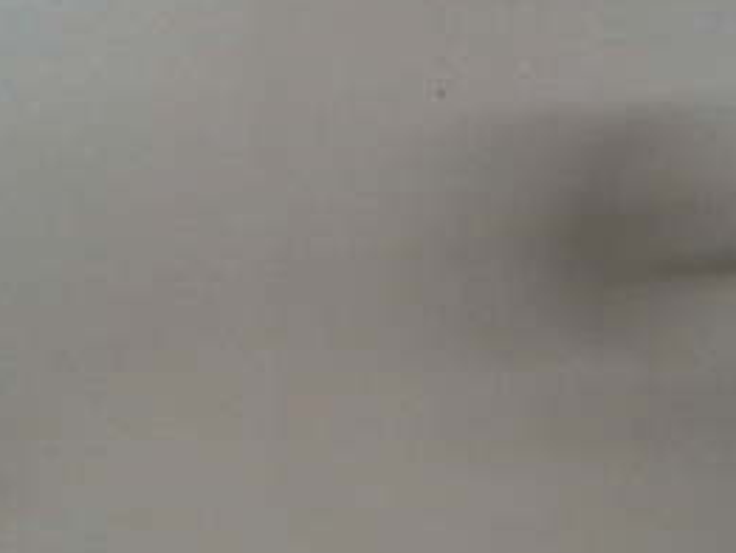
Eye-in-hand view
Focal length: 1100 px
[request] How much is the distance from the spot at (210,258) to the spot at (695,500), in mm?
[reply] 276
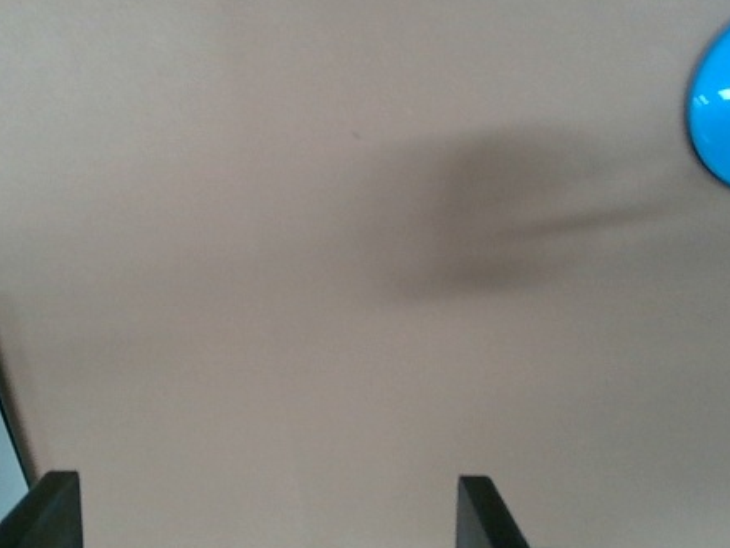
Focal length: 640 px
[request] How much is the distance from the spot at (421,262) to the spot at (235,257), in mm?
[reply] 145
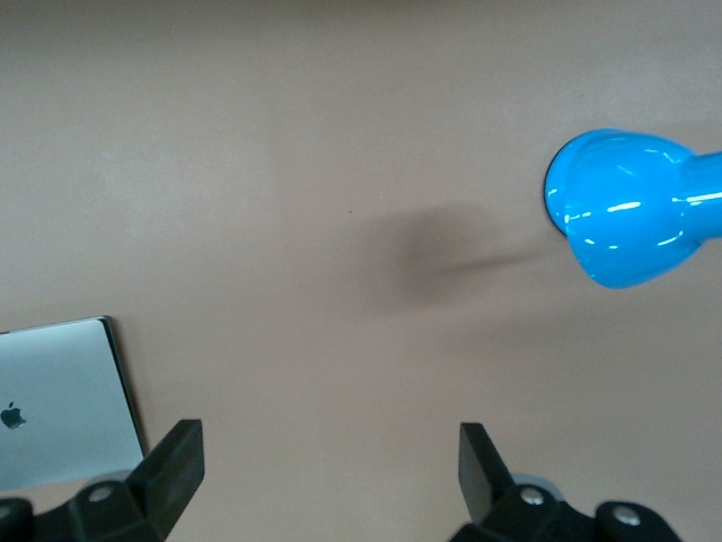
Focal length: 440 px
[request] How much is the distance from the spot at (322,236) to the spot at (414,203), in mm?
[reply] 121
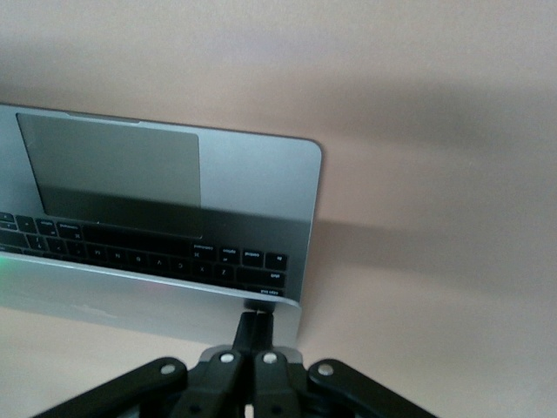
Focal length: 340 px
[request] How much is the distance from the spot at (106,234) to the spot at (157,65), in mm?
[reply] 148
